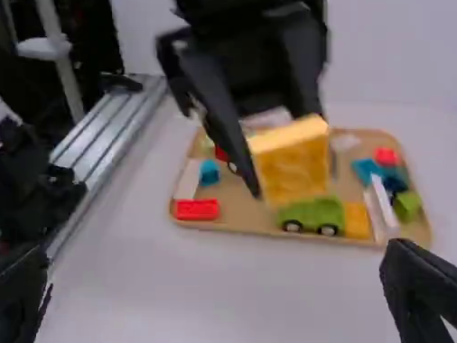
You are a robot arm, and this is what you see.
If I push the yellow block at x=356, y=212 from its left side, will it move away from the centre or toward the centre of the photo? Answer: away from the centre
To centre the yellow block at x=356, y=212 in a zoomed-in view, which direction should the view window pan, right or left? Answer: right
